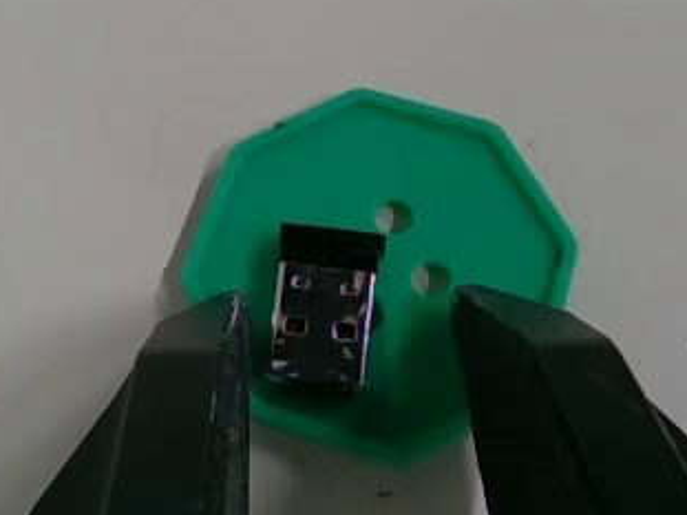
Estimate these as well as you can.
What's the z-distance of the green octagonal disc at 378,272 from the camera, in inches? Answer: about 4.2 inches
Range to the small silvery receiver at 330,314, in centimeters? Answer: about 10.2 centimeters
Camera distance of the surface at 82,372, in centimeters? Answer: about 10.4 centimeters
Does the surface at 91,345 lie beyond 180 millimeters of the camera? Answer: no
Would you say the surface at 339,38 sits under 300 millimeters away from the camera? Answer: yes
